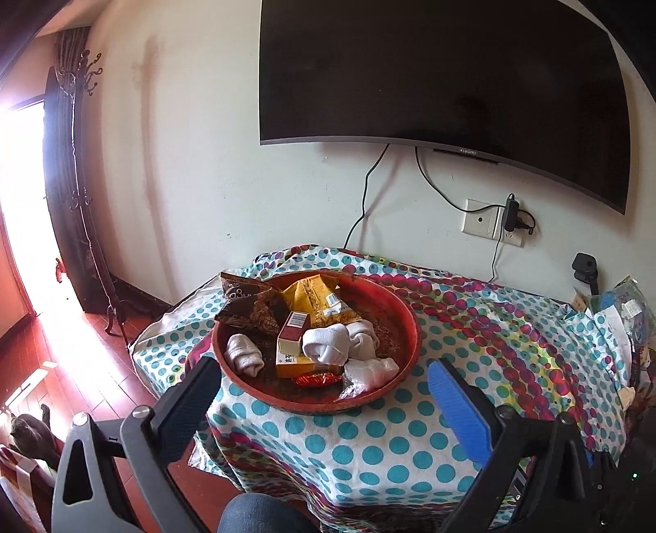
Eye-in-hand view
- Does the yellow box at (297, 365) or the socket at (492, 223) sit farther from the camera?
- The socket.
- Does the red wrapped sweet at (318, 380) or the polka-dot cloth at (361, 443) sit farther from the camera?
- The red wrapped sweet.
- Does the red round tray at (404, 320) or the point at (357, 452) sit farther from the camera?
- The red round tray at (404, 320).
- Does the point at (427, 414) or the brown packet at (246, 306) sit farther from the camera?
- The brown packet at (246, 306).
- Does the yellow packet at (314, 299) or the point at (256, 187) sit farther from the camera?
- The point at (256, 187).
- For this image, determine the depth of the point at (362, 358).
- Approximately 341 millimetres.
